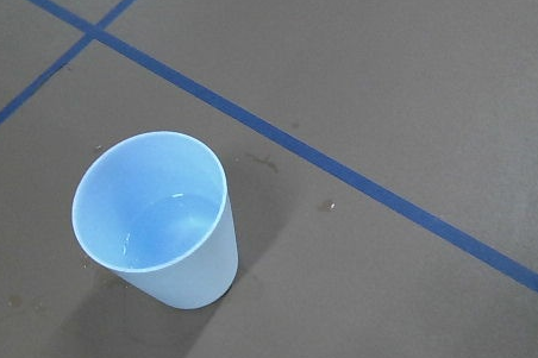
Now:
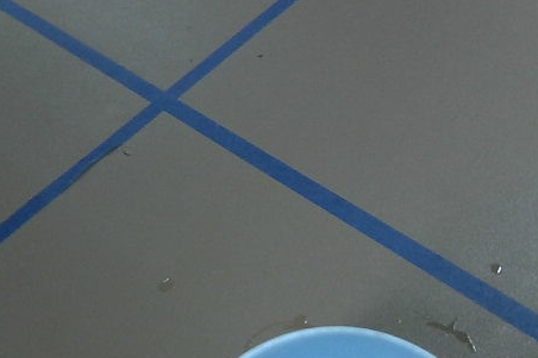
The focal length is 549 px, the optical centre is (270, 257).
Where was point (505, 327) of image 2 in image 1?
[296, 158]
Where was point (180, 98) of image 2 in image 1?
[105, 29]
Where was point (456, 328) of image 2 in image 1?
[270, 161]
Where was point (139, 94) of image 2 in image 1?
[77, 28]
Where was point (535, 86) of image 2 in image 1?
[339, 9]
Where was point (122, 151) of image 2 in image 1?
[67, 68]
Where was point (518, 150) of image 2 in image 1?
[321, 52]
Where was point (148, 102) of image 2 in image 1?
[83, 33]
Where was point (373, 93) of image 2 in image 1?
[234, 19]
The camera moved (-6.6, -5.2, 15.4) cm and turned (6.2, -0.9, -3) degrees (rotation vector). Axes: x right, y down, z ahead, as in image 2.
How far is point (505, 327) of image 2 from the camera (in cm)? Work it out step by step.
Match in image 1: (296, 158)
Lens distortion: small
Without the rotation = (296, 158) rotated by (-6.2, 0.9, 3) degrees = (308, 220)
Disparity in x = 308 − 505 = -197 px
Pixels from centre = 308 − 270 = 38 px
Depth = (focal length × move right − pixels from centre × move ahead) ÷ disparity = (549 × (-6.6) − 38 × 15.4) ÷ (-197) = (-3623.4 − 585.2) ÷ (-197) = -4208.6 ÷ (-197) = 21.4 cm
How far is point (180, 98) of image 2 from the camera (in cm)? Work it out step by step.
Match in image 1: (105, 29)
Lens distortion: small
Without the rotation = (105, 29) rotated by (-6.2, 0.9, 3) degrees = (131, 89)
Disparity in x = 131 − 180 = -49 px
Pixels from centre = 131 − 270 = -139 px
Depth = (focal length × move right − pixels from centre × move ahead) ÷ disparity = (549 × (-6.6) − (-139) × 15.4) ÷ (-49) = (-3623.4 − (-2140.6)) ÷ (-49) = -1482.8 ÷ (-49) = 30.3 cm
